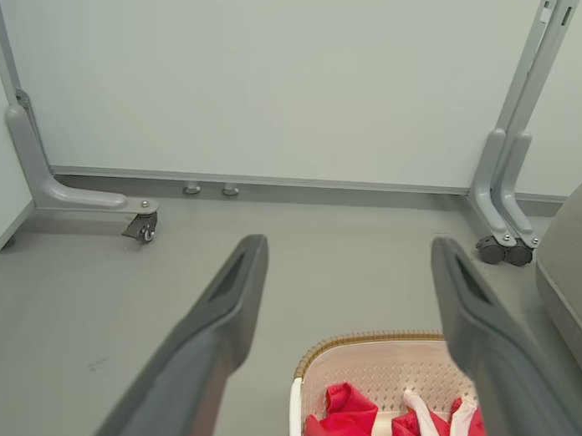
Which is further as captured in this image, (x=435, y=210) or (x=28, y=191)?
(x=435, y=210)

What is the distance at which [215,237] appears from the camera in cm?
86.2

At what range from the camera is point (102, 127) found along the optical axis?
844mm

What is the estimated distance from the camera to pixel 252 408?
0.566m

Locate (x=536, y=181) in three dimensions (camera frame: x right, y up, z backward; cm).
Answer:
(60.6, 9.1, -95.0)

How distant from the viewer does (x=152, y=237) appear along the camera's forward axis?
2.742ft

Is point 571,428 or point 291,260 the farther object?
point 291,260

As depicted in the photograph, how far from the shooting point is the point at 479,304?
0.261 feet

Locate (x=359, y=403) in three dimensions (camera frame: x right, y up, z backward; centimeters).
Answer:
(8.9, -24.3, -52.3)

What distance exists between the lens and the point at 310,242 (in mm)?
867

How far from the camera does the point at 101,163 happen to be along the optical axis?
0.888 meters

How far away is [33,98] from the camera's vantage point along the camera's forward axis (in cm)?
80.6

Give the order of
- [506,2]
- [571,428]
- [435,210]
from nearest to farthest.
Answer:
[571,428]
[506,2]
[435,210]

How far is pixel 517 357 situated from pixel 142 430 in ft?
0.205

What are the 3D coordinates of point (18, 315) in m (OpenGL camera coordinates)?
(-0.426, -0.154, -0.677)

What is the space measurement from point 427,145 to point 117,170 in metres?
0.669

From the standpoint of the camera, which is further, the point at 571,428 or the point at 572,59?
the point at 572,59

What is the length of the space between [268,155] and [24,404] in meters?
0.591

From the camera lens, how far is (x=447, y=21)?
747 millimetres

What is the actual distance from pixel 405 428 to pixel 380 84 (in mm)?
624

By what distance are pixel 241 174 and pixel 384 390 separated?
1.815 ft

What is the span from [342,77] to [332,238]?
33.2 centimetres

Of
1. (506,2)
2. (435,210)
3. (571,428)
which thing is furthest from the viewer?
(435,210)
